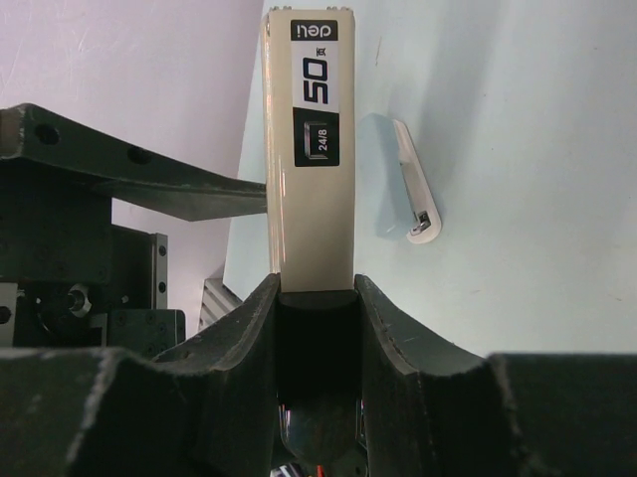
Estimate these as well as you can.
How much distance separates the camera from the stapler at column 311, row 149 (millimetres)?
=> 122
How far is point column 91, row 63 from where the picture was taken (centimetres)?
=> 45.8
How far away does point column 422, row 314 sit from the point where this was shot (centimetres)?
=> 30.2
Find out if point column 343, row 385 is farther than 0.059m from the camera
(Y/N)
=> Y
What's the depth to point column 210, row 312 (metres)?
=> 0.630
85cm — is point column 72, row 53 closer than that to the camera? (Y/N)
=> Y
